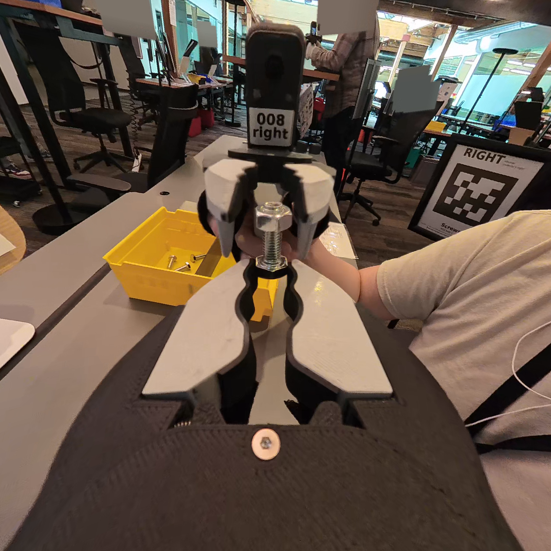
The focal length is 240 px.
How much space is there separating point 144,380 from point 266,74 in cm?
22.3

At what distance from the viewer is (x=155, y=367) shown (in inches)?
2.73

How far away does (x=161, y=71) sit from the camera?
11.068 feet

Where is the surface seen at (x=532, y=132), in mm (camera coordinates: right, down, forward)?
(2231, -1243, 2115)

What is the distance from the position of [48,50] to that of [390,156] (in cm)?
305.6

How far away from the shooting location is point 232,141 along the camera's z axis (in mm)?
1656

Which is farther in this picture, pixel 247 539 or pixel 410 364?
pixel 410 364

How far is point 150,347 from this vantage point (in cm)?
7.5

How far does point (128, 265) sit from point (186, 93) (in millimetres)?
1091

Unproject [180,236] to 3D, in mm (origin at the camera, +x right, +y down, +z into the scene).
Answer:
(-234, -96, 583)

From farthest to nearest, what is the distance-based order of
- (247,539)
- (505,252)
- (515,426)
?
(505,252) > (515,426) > (247,539)

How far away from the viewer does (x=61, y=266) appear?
500mm

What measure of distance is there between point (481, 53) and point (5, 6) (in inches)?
287.81

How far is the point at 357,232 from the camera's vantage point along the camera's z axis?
2.36m

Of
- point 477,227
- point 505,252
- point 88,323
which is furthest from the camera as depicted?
point 88,323

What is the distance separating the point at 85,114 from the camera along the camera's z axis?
2137 mm

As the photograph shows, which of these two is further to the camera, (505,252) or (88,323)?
(88,323)

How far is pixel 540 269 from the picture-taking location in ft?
0.82

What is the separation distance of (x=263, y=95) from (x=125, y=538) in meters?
0.25

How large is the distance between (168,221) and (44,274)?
0.26m

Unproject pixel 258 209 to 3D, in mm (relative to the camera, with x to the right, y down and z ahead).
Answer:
(-8, -30, 110)

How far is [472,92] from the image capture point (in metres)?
4.99

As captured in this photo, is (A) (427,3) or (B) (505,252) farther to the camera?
(A) (427,3)
